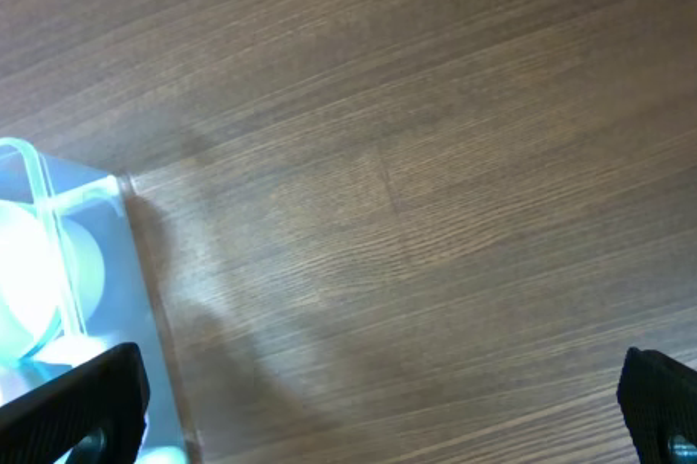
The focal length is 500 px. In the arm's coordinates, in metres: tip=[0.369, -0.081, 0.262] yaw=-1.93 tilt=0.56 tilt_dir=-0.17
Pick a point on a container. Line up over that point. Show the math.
Container: at (31, 298)
Where the gripper would land: (441, 277)
Offset right in the picture ≈ -0.325 m
Offset up in the picture ≈ -0.019 m
Picture right, in the arm's axes = (cos(yaw), sin(yaw)) = (cos(-1.93), sin(-1.93)) = (-0.352, -0.936)
Picture up, in the arm's axes = (-sin(yaw), cos(yaw)) = (0.936, -0.352)
Move = offset right * picture right + offset up * picture up = -0.325 * (-0.352, -0.936) + (-0.019) * (0.936, -0.352) = (0.097, 0.311) m
Goal = tip + move = (0.369, -0.081) + (0.097, 0.311) = (0.466, 0.230) m
Distance to move = sqrt(0.097^2 + 0.311^2) = 0.326 m
Already lined up (within 0.02 m)? 0.326 >= 0.02, so no
